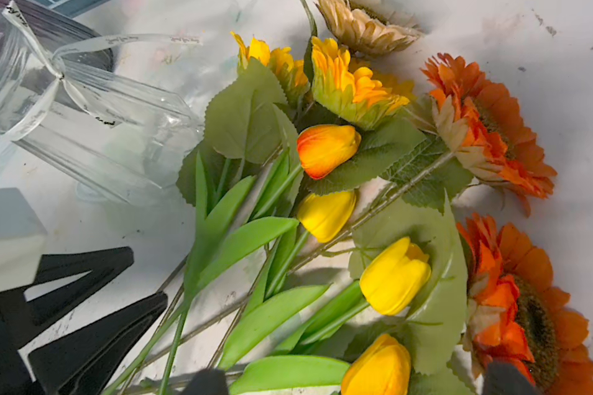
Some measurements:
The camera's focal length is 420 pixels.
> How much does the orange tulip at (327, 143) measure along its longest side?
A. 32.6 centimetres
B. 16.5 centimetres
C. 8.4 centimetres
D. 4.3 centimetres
D. 4.3 centimetres
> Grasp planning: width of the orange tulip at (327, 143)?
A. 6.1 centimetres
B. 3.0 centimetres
B. 3.0 centimetres
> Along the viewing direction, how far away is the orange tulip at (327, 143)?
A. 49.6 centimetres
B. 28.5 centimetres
B. 28.5 centimetres
